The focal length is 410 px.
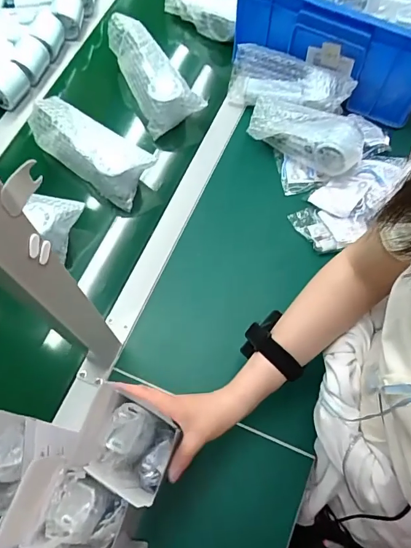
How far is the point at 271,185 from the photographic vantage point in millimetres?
688

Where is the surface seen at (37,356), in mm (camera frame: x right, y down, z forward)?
(-352, 174, 847)

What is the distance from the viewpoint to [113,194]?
0.657 m

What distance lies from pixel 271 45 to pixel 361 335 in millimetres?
510

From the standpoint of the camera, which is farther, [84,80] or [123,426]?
[84,80]

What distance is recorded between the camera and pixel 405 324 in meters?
0.289

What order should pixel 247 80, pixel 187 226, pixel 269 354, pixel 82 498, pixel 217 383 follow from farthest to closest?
pixel 247 80
pixel 187 226
pixel 217 383
pixel 269 354
pixel 82 498

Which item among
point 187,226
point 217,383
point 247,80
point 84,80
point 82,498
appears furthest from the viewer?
point 84,80

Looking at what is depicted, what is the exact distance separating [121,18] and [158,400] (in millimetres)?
616

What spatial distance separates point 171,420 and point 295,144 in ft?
1.572

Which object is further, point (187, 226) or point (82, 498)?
point (187, 226)

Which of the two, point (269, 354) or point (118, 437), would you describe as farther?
point (269, 354)

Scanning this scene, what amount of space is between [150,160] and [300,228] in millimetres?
256

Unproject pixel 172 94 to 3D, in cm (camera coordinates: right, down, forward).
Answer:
(-5.4, -29.4, 69.7)

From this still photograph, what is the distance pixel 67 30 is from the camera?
809 millimetres

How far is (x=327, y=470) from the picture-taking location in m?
0.465

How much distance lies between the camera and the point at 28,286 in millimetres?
302

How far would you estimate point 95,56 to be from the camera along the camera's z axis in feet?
2.843

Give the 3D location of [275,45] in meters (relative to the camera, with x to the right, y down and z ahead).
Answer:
(0.115, -0.374, 0.704)

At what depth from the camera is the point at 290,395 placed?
0.543 metres

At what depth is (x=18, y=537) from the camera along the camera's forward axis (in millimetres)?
303

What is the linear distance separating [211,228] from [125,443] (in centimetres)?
36.0

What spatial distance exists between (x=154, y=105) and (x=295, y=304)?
44.2 cm
